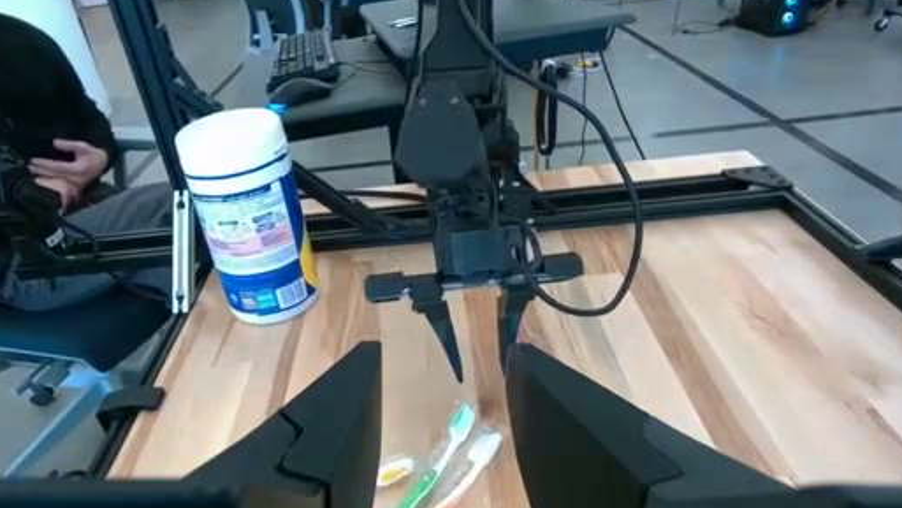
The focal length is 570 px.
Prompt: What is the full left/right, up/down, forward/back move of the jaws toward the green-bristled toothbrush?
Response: 2.0 inches right, 9.3 inches down and 12.3 inches forward to get there.

